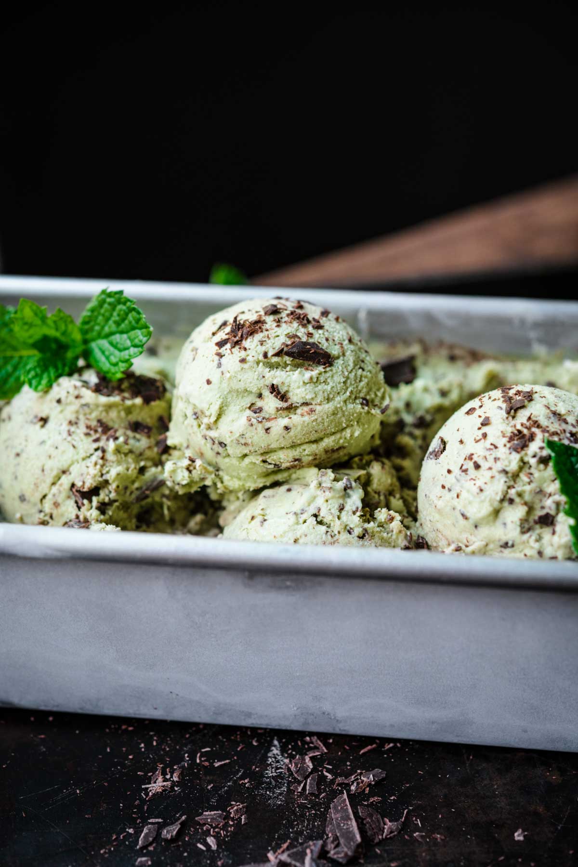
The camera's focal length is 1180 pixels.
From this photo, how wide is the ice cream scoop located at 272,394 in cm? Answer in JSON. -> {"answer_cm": 5.1}
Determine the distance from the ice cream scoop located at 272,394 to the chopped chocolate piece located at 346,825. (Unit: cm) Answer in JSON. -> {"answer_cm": 9.7}
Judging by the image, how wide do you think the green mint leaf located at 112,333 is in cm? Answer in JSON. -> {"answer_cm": 1.8}
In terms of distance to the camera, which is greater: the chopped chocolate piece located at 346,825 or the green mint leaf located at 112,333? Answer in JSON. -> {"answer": "green mint leaf"}
